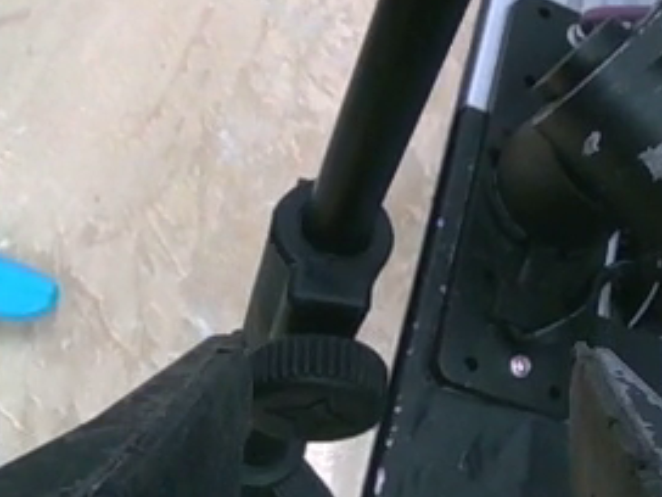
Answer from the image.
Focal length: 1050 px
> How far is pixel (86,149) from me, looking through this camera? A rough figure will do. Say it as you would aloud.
forty-two centimetres
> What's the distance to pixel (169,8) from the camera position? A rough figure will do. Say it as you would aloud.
forty-five centimetres
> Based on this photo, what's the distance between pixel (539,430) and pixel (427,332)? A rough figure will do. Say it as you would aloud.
six centimetres
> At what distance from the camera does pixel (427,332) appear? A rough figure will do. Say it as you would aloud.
forty-four centimetres
